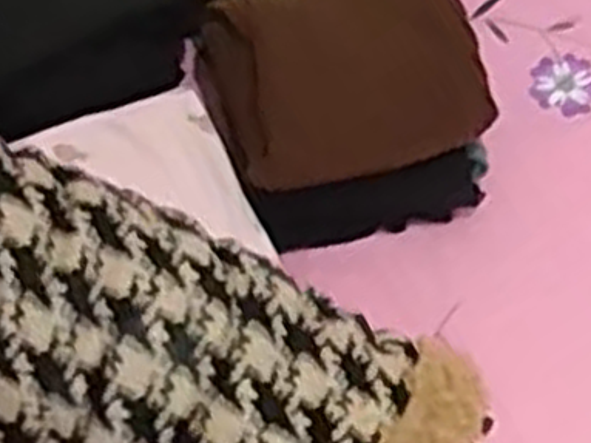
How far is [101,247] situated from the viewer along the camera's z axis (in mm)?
306

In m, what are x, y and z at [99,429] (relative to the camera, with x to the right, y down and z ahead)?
(-0.051, 0.053, 0.301)

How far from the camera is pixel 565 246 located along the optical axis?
3.084 feet

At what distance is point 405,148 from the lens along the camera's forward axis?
880 mm

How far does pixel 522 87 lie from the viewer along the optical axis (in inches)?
39.70

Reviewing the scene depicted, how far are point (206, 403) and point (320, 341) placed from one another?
3.5 cm

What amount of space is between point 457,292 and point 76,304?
655 mm

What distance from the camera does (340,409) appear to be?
0.998ft

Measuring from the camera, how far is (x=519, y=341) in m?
0.91

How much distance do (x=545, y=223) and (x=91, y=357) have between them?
699 mm

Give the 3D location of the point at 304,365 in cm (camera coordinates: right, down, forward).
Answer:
(0.2, 3.8, 30.8)

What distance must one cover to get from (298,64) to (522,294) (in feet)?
0.83

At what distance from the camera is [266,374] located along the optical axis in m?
0.31

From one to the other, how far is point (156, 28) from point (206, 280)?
63.5cm

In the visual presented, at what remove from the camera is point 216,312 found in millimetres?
309

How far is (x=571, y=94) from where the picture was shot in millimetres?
1012

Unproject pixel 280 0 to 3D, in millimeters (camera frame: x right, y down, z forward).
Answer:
(-13, -177, 922)
